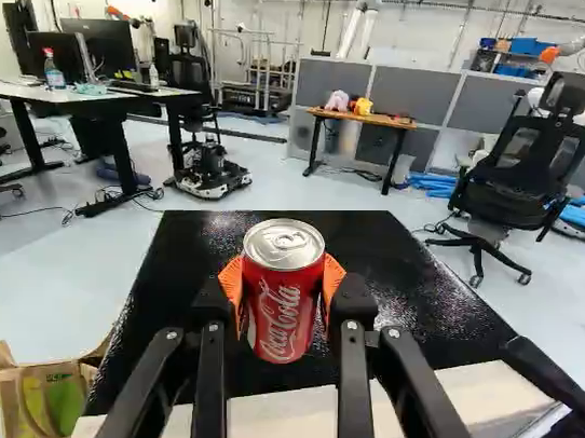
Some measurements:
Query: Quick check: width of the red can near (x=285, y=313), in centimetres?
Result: 4.4 centimetres
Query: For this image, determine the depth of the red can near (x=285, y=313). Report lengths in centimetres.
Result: 17.3 centimetres
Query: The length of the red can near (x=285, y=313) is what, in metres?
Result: 0.113 metres
